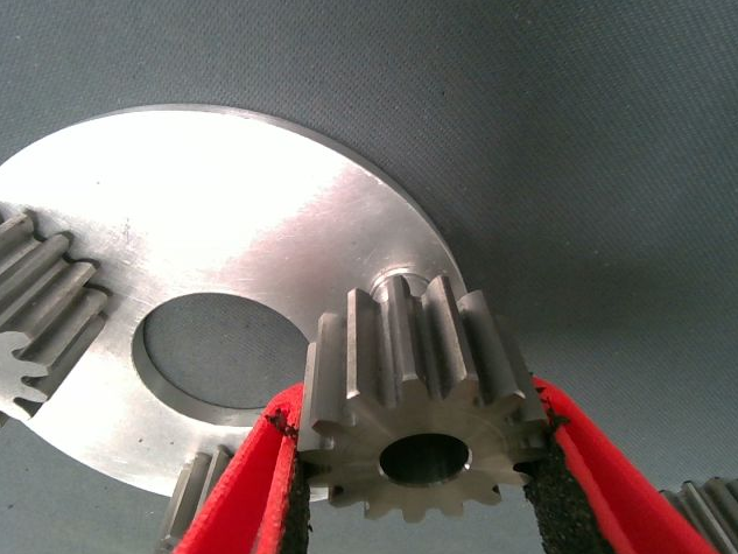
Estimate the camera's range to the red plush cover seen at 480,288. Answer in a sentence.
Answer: There isn't a red plush cover in this view.
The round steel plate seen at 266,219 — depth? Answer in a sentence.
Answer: The camera is 0.095 metres from the round steel plate seen at 266,219.
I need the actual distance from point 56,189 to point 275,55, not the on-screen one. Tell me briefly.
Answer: Close to 0.051 metres.
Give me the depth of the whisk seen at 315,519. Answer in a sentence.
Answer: I'd need a view that shows the whisk, and this one doesn't.
